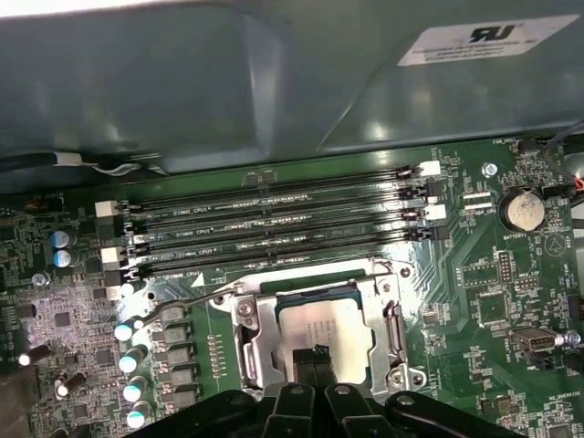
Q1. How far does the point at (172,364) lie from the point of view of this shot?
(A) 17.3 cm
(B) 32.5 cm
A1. A

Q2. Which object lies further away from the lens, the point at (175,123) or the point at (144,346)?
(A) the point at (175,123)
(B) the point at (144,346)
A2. B

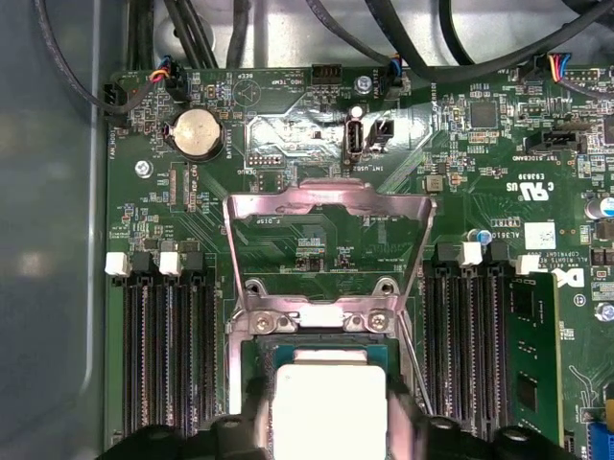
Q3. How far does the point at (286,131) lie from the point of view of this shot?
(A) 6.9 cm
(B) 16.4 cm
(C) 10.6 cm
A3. B

